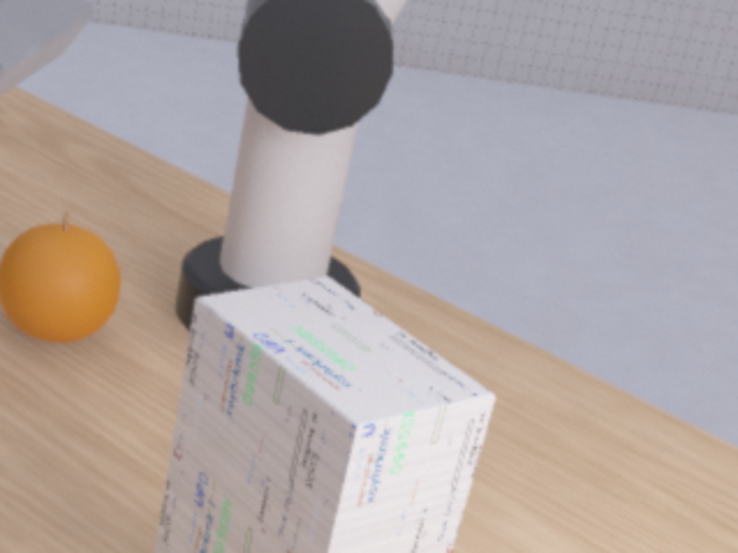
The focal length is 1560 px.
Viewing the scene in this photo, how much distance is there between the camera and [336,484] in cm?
51.7

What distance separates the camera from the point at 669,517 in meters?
0.80

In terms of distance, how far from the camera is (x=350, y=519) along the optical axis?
525 millimetres

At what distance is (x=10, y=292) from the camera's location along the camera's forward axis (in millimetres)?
804

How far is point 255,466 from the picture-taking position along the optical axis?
55.2 cm

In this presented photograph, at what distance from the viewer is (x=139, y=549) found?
0.68 metres

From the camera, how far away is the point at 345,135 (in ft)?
2.75

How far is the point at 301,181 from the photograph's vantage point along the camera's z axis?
2.739ft
